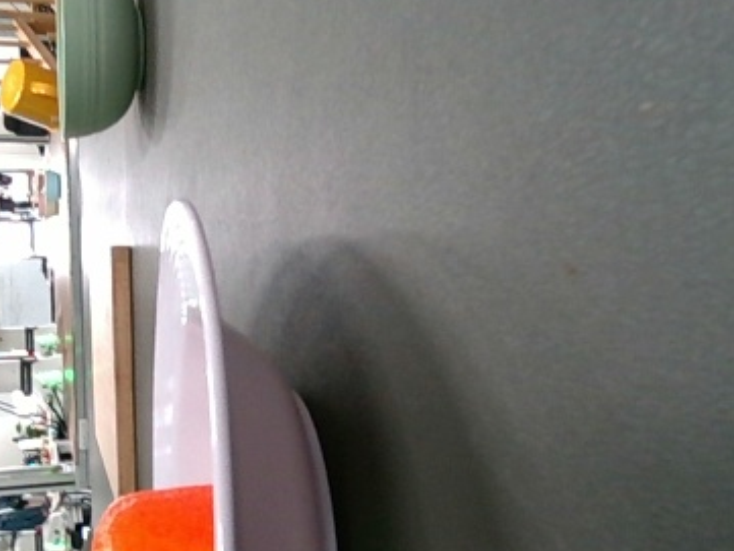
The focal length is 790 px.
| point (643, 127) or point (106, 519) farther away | Point (106, 519). |
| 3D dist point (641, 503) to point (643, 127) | 5 cm. |
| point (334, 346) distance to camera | 21 cm. |
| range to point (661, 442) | 11 cm. |
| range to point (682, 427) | 10 cm. |
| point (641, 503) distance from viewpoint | 11 cm. |
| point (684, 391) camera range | 10 cm. |
